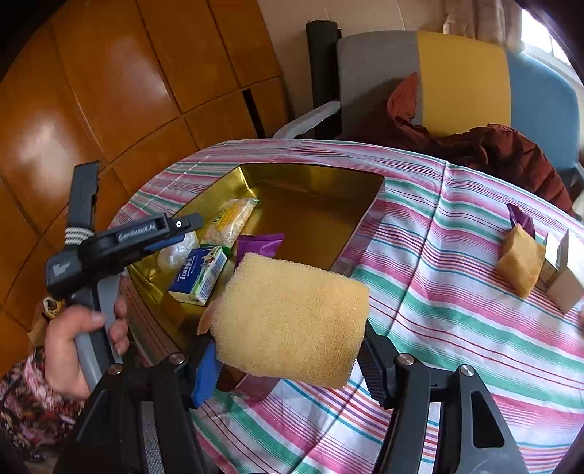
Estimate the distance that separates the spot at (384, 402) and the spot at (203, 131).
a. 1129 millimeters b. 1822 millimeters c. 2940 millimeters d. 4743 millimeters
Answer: a.
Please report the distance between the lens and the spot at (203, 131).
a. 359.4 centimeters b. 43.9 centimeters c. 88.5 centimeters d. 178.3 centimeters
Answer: c.
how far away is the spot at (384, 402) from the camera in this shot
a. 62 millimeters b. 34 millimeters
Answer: a.
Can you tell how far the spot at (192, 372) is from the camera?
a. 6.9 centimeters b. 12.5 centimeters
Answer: a.
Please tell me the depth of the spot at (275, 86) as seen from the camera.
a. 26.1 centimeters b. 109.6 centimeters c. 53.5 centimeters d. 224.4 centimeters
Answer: b.
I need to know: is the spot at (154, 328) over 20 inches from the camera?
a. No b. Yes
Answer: a.
